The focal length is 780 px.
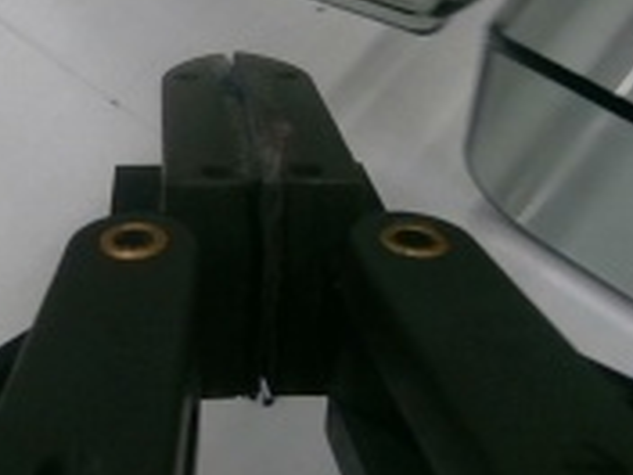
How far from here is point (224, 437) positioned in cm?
12.1

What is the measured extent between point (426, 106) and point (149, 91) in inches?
1.96

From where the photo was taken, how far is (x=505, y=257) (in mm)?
128

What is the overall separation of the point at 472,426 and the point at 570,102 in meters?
0.054

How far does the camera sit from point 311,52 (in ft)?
0.468

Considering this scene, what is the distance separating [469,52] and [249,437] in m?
0.075

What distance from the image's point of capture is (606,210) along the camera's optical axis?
11.3 cm

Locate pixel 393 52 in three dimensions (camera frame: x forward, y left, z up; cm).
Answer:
(14.1, -1.3, 3.3)

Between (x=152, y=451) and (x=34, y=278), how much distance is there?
84mm

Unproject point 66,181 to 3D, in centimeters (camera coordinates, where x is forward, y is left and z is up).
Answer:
(13.6, 4.5, 1.0)

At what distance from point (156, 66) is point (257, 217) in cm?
6.7

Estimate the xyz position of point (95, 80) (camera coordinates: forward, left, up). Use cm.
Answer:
(14.3, 4.2, 3.0)

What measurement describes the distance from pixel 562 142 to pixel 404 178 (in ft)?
0.105

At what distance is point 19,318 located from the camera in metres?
0.128

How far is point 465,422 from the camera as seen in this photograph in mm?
61

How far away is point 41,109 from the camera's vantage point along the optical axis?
0.141 meters

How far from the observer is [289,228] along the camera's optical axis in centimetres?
8.6

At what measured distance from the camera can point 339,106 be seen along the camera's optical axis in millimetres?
138
